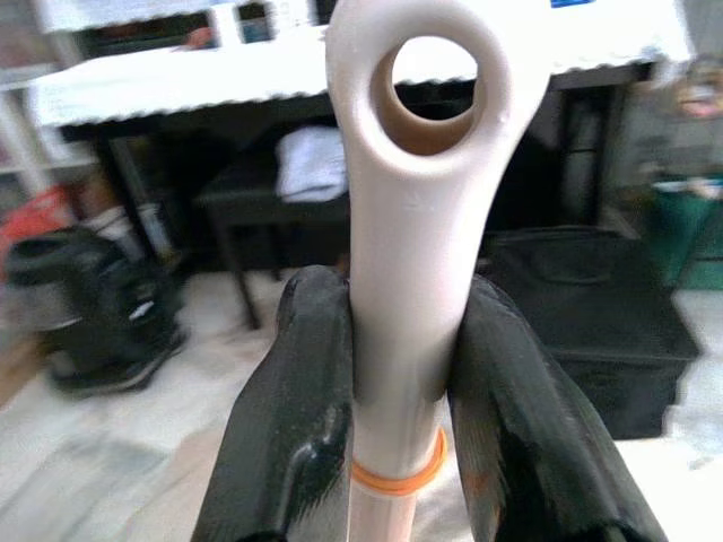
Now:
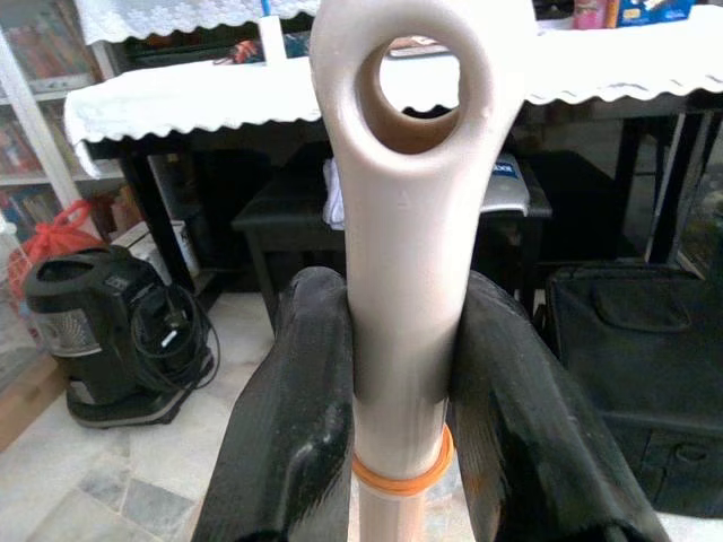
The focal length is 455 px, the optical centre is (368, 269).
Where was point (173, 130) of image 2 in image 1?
[133, 113]
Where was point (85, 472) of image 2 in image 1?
[66, 435]
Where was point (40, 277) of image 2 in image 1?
[15, 256]
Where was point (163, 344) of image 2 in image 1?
[135, 316]
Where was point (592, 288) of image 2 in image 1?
[527, 250]
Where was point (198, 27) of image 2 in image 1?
[155, 16]
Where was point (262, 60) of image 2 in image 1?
[218, 45]
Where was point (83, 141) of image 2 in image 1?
[48, 127]
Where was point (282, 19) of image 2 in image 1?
[236, 7]
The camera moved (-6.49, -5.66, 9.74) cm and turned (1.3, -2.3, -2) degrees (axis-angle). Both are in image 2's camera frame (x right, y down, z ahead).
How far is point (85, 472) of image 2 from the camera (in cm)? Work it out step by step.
Same point in image 1: (66, 435)
Lens distortion: small
Without the rotation = (66, 435) rotated by (-1.3, 2.3, 2) degrees = (84, 432)
Shift in y = 432 − 472 = -40 px
Pixels from centre = 432 − 269 = 163 px
Depth = (focal length × move down − pixels from centre × move ahead) / shift = (455 × (-5.66) − 163 × 9.74) / (-40) = (-2575.3 − 1587.62) / (-40) = -4162.92 / (-40) = 104.1 cm
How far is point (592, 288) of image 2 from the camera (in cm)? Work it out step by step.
Same point in image 1: (527, 250)
Lens distortion: small
Without the rotation = (527, 250) rotated by (-1.3, 2.3, 2) degrees = (548, 266)
Shift in x = 548 − 592 = -44 px
Pixels from centre = 548 − 368 = 180 px
Depth = (focal length × move right − pixels from centre × move ahead) / shift = (455 × (-6.49) − 180 × 9.74) / (-44) = (-2952.95 − 1753.2) / (-44) = -4706.15 / (-44) = 107.0 cm
